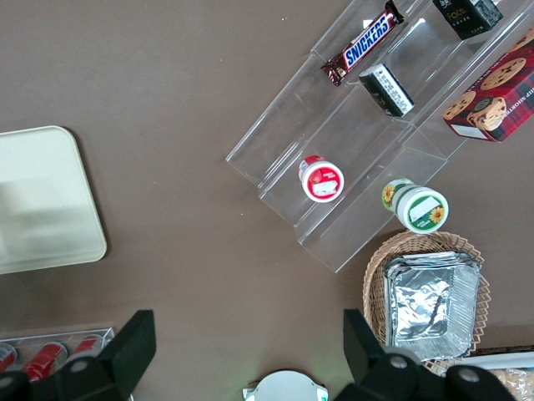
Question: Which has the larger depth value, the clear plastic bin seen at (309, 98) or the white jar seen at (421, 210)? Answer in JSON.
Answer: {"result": "clear plastic bin"}

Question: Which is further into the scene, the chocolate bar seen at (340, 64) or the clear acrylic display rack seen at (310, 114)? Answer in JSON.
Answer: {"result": "clear acrylic display rack"}

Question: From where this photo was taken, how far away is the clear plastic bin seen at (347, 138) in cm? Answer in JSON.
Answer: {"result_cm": 59.4}

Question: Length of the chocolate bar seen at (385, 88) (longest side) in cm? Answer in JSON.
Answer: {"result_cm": 7.4}

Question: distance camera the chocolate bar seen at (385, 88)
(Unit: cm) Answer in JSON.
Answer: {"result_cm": 40.6}

